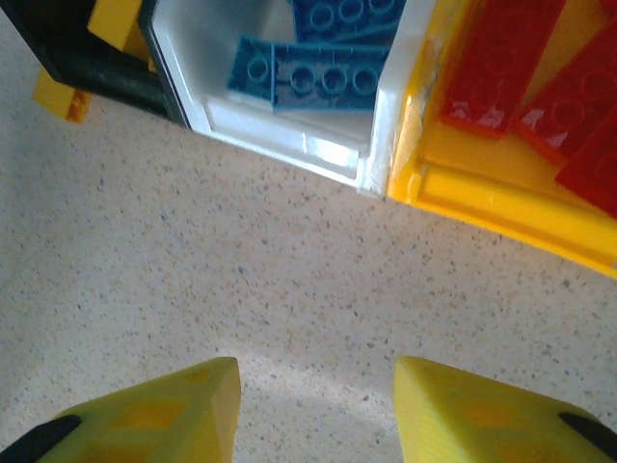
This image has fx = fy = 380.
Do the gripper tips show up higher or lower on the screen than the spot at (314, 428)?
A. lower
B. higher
B

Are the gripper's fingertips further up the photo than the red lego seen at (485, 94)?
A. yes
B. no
B

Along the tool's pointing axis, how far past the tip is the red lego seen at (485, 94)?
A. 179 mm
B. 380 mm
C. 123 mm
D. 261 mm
C

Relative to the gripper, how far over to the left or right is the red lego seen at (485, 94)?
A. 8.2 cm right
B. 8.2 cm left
A

